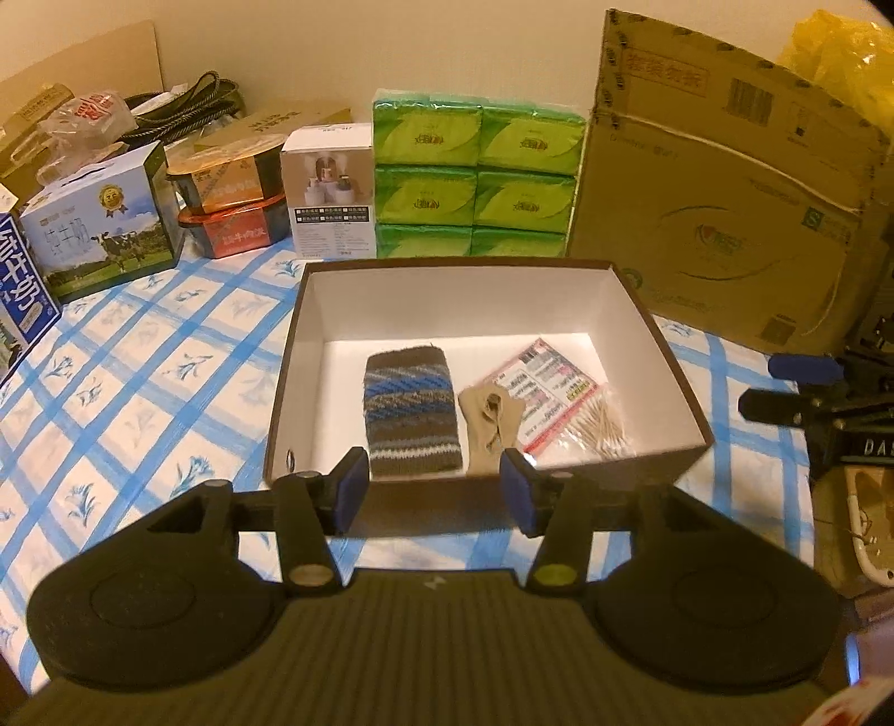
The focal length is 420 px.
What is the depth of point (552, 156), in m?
0.47
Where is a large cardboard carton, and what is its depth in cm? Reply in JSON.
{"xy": [727, 213], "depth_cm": 39.9}
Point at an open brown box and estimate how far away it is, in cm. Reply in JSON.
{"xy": [475, 268], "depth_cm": 43.2}
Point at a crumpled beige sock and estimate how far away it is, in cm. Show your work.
Location: (489, 416)
Endpoints: (466, 429), (521, 422)
Apparent size = √((521 − 466)² + (429 − 422)²) = 55 px
True size ≈ 5.6 cm
Distance from the camera = focal length × true size ÷ apparent size = 420 × 5.6 ÷ 55 = 42.8 cm
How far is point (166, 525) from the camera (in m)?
0.07
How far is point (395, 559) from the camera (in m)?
0.32
